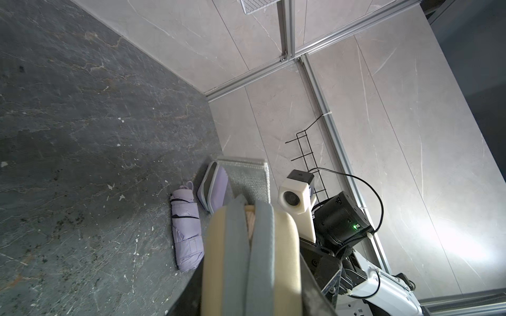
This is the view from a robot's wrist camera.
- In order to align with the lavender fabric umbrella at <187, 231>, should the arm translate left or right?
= left
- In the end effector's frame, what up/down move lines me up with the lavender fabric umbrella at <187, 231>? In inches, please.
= down: 8.8
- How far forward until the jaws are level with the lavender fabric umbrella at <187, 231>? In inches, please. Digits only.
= 8.0
